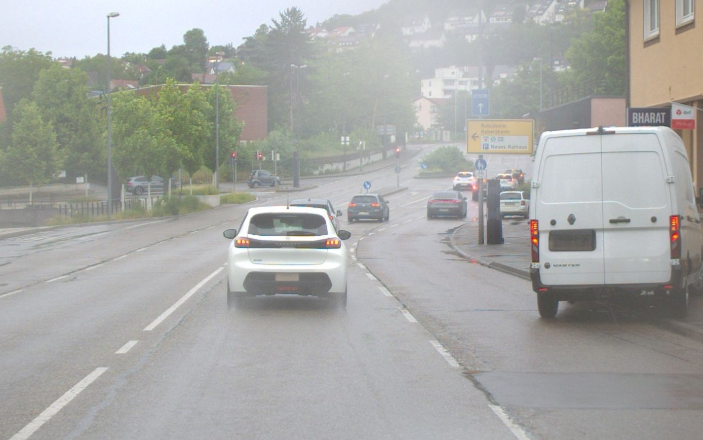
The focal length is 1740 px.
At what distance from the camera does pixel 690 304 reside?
22390mm

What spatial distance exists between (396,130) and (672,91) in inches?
804

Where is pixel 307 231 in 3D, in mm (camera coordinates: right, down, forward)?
(-597, 158, 23476)

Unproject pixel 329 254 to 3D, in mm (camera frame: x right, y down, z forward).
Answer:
(-294, 470, 23495)

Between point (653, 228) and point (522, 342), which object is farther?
point (653, 228)

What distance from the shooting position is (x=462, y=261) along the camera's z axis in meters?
59.3

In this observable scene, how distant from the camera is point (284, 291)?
2410 cm

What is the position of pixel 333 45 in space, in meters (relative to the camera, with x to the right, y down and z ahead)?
(-0.63, -5.90, 59.15)

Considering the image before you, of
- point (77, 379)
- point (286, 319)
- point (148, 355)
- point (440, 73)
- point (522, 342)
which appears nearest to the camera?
point (77, 379)

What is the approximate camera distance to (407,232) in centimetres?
5932

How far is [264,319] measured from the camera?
2117 centimetres

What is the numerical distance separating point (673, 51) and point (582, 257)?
18268 mm

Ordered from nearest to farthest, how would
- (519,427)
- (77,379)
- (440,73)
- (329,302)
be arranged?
1. (519,427)
2. (77,379)
3. (329,302)
4. (440,73)

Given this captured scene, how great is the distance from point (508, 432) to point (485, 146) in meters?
47.9

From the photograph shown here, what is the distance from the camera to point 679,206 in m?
22.1

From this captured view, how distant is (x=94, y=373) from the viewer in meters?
15.0

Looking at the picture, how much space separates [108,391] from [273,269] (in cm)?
992

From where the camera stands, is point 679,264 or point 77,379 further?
point 679,264

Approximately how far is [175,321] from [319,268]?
2880 mm

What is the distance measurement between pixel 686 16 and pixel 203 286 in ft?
48.4

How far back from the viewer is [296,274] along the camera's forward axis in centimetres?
2336

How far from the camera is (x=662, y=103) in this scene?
40590 mm

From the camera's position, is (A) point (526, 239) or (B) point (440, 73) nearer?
(A) point (526, 239)
